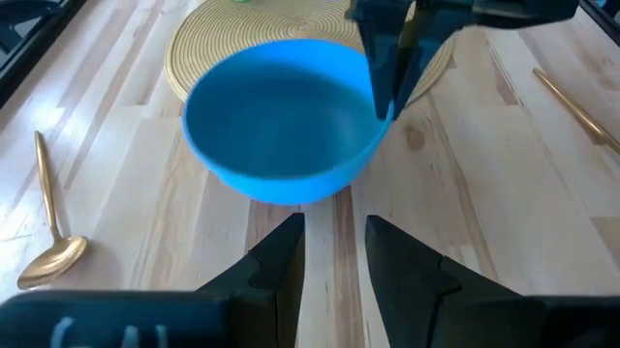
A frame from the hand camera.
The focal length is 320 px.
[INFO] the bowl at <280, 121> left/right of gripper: left
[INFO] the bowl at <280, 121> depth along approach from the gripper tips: 0.184 metres
